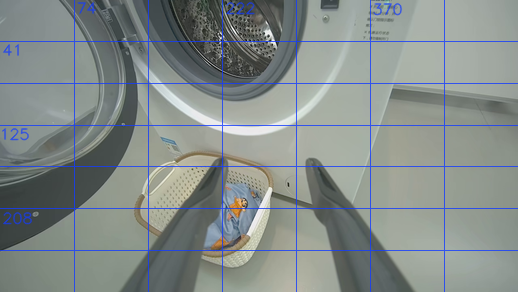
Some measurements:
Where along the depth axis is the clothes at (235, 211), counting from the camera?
About 48.2 centimeters
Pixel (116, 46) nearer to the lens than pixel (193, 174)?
Yes
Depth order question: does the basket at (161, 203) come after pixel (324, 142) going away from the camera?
Yes
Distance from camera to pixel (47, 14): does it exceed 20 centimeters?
Yes
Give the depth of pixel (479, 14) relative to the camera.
About 58.8 centimeters
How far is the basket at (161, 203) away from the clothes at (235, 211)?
About 18.8 centimeters
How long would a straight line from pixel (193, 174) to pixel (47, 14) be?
About 41.0 centimeters
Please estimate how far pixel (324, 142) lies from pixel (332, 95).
About 9.3 centimeters
